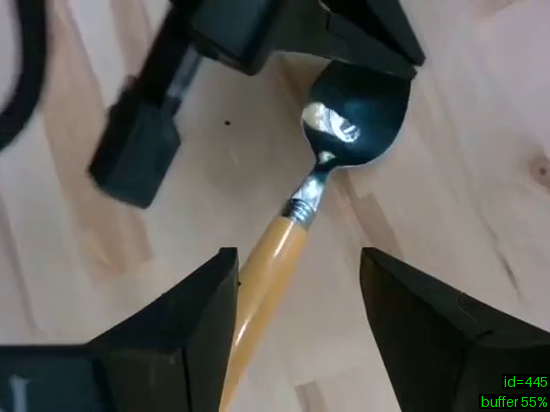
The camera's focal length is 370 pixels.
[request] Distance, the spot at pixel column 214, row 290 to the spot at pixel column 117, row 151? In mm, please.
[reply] about 62 mm
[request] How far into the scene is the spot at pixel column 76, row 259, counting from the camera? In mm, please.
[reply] about 204 mm
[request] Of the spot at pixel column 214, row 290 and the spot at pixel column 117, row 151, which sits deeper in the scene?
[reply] the spot at pixel column 117, row 151
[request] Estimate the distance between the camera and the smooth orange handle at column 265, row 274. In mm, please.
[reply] about 126 mm
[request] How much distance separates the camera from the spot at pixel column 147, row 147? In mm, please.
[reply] about 115 mm
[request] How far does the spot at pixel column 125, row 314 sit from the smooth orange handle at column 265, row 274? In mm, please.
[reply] about 104 mm
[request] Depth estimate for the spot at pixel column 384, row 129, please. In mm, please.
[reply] about 148 mm
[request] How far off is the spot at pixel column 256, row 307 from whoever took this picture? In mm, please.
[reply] about 123 mm
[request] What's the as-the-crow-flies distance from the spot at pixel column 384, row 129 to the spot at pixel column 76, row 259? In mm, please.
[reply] about 173 mm
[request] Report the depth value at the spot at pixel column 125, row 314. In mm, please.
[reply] about 192 mm
